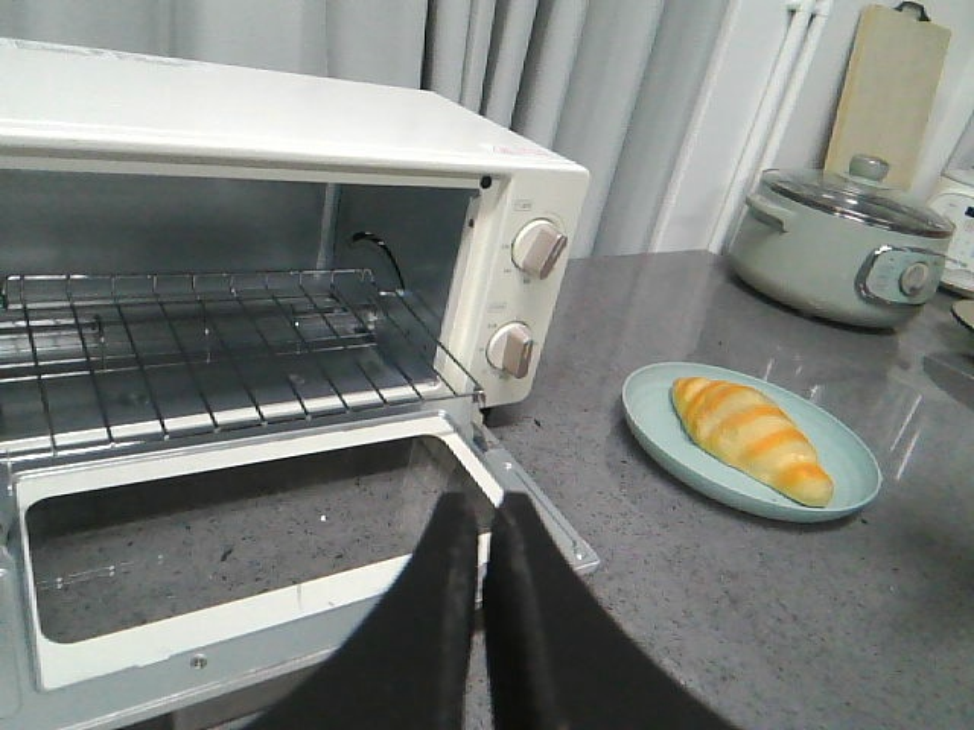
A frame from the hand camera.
If you measured the bread at pixel (728, 418) with a tape, what would you get along its longest side? Around 5.3 in
Quick check: width of the bread at pixel (728, 418)? Around 2.3 in
What's the spatial distance between the bread at pixel (728, 418) and the pale green plate at pixel (846, 457)? Around 4.7 in
